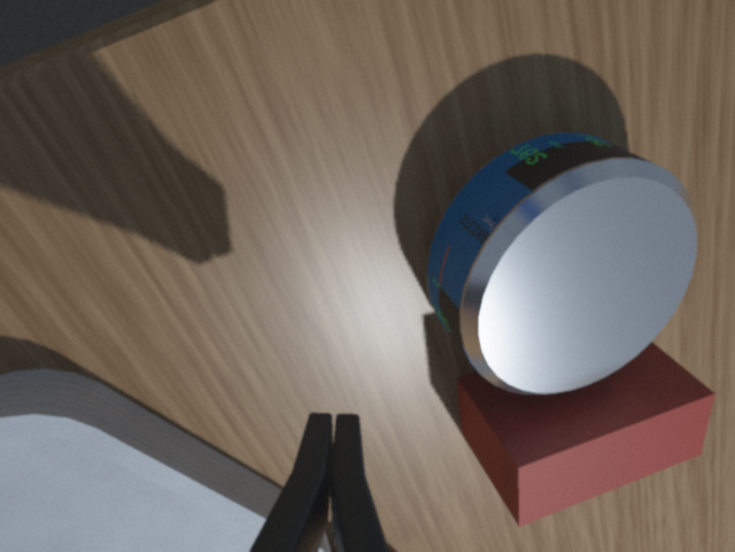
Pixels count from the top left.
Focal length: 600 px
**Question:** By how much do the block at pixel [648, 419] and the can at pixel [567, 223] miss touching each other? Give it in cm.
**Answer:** roughly 0.8 cm

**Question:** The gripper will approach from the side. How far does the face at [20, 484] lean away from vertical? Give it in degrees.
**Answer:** roughly 90 deg

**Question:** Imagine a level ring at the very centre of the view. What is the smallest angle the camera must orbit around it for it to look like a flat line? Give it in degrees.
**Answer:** roughly 55 deg

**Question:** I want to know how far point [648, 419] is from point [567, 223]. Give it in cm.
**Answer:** roughly 8.4 cm

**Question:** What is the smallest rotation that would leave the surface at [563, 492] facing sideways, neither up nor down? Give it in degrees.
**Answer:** roughly 90 deg

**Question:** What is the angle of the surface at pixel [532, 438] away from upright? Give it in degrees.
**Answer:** roughly 0 deg

